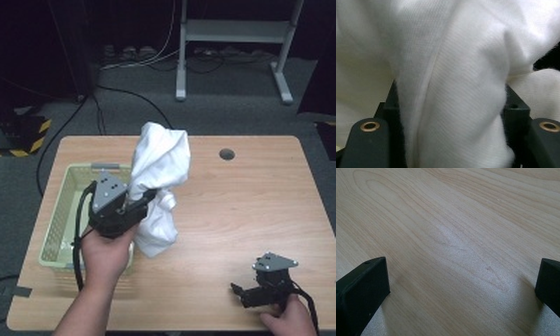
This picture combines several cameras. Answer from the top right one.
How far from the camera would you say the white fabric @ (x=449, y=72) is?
6.1 centimeters.

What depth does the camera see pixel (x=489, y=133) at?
6.7 centimeters.

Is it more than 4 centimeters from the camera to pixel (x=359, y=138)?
Yes.

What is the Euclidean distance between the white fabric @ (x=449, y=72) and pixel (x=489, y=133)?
2.2 centimeters.

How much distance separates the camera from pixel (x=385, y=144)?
6.2 centimeters.

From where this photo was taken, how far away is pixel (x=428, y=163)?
6.7 centimeters.

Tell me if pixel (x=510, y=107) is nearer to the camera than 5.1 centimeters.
No.

